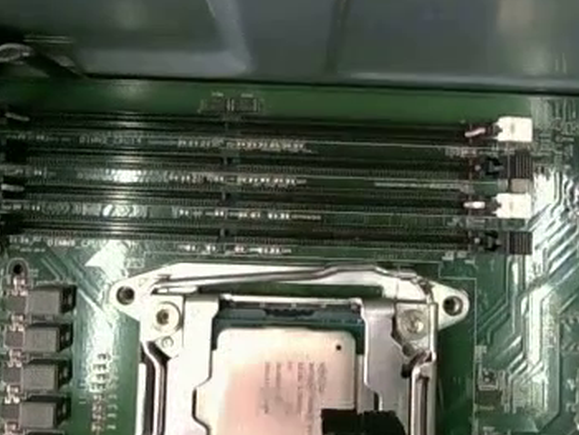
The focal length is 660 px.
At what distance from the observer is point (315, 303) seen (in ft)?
0.614

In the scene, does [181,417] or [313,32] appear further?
[181,417]

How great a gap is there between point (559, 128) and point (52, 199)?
0.150m

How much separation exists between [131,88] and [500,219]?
0.112 m

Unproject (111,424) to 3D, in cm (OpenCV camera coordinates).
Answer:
(-5.0, 5.8, 19.3)

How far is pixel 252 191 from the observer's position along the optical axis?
189 millimetres

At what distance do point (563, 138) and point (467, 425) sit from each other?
0.290ft

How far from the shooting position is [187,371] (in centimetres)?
18.6

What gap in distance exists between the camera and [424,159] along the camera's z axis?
0.616ft

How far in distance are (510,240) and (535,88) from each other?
0.150ft

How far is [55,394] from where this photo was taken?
0.629 feet

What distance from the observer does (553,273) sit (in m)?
0.190

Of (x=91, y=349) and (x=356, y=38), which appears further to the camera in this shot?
(x=91, y=349)

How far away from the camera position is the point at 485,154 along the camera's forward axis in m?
0.182

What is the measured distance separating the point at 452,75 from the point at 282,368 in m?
0.095

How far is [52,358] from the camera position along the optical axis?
0.192m

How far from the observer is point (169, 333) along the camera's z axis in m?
0.187

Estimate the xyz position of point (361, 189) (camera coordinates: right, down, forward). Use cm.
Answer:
(2.1, -0.8, 18.9)

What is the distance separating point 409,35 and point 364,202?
0.190ft

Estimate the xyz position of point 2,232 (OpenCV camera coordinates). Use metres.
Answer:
(-0.081, 0.004, 0.188)
